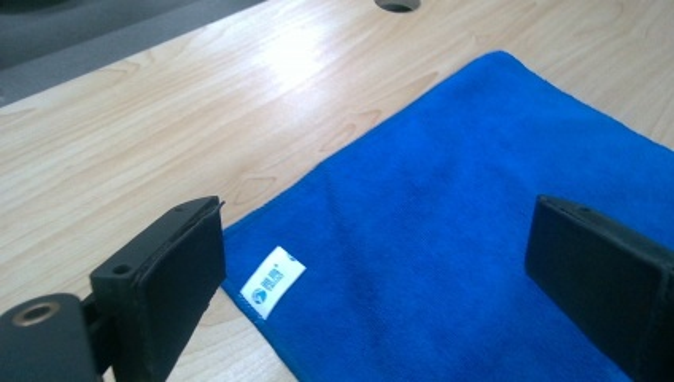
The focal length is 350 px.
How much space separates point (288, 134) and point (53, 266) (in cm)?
16.1

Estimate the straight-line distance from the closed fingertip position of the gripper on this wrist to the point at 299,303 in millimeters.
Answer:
93

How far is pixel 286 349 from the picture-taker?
0.565 ft

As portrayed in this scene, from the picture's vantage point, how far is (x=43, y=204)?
0.214 metres

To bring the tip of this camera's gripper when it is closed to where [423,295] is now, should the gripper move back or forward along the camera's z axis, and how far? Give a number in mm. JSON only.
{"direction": "forward", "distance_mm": 74}

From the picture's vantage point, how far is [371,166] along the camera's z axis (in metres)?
0.236

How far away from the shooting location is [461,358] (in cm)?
17.1

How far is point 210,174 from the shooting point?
0.757ft

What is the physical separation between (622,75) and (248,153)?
0.330m

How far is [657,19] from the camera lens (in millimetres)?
355

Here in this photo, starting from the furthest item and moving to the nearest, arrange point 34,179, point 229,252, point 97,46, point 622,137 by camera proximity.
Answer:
point 97,46, point 622,137, point 34,179, point 229,252

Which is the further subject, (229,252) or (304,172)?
(304,172)

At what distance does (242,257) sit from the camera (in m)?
0.197

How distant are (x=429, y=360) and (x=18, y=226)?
0.248 m

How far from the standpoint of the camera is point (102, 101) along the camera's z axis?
26.6 cm

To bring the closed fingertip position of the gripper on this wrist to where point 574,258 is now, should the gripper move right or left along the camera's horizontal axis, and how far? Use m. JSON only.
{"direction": "right", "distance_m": 0.046}

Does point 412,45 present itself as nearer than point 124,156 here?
No

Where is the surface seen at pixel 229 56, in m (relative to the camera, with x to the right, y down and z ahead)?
(-0.095, -0.118, 0.301)

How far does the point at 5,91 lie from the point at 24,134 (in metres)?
1.216

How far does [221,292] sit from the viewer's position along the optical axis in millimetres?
188

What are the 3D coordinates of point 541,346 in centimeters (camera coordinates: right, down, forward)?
(10.4, 7.9, 17.5)

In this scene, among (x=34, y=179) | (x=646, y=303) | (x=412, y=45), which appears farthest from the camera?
(x=412, y=45)

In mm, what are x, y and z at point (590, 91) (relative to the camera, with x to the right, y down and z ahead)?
(215, -84, 290)

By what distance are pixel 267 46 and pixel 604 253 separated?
0.991ft

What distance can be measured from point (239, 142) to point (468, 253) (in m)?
0.170

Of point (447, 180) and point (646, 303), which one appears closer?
point (646, 303)

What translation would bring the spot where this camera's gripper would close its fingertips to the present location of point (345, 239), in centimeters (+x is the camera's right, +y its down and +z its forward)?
(-0.5, 2.1, 9.2)
